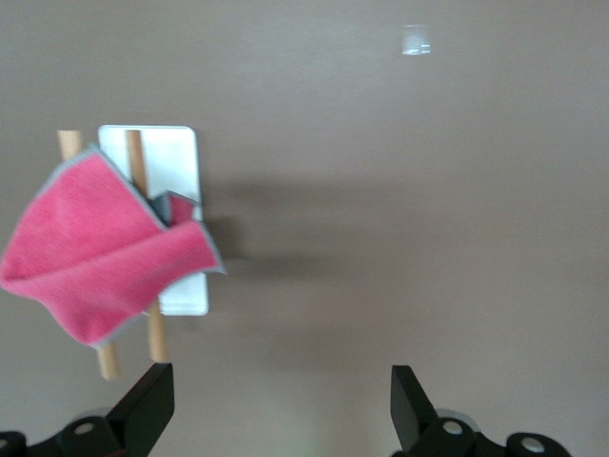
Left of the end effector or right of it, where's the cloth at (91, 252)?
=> left
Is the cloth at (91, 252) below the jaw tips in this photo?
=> no
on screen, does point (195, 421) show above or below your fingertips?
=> below
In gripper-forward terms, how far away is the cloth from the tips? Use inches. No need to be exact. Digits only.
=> 6
